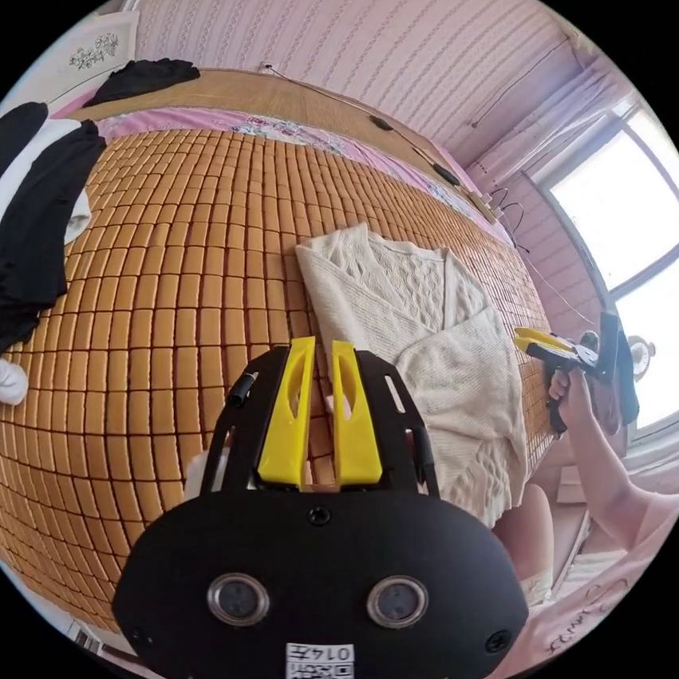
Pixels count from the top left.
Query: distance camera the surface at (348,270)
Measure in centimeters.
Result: 28.8 centimeters.
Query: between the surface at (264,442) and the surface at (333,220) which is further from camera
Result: The surface at (333,220).
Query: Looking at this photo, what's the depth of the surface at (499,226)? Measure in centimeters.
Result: 91.3 centimeters.
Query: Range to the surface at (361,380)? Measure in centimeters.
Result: 9.5 centimeters.
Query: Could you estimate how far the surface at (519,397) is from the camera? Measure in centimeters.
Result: 38.9 centimeters.
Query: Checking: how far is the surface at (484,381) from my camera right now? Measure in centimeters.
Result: 34.5 centimeters.
